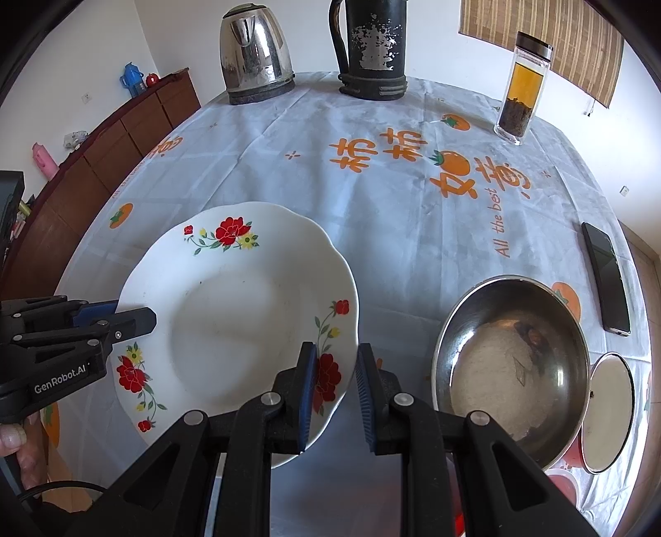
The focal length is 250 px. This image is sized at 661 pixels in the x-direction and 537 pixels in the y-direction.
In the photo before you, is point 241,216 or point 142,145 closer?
point 241,216

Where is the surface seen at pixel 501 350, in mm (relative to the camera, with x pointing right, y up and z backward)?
(121, -47, -149)

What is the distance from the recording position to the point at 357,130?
0.320 m

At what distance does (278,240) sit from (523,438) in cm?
21.9

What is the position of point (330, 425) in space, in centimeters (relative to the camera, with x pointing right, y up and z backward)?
(-0.2, -9.7, -15.6)

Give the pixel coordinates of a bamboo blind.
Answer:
(575, 48)

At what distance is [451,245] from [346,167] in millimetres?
150

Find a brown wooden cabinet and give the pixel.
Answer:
(103,165)

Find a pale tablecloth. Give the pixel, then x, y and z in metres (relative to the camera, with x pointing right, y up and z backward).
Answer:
(288, 186), at (-0.050, 0.110, -0.267)

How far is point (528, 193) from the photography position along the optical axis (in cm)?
25.1

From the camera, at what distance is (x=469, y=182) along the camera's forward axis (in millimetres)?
259

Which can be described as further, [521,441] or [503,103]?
[503,103]

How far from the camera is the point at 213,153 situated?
1.074ft

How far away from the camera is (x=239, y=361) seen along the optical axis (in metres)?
0.149

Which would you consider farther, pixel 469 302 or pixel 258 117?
pixel 258 117

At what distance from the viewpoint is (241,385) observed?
0.462 feet

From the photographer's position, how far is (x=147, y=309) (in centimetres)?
14.3

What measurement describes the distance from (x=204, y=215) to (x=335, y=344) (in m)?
0.137

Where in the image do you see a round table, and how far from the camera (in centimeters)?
[372,215], 23.9 centimeters

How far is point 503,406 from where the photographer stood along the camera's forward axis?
5.41 inches

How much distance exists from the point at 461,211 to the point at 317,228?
0.572 ft
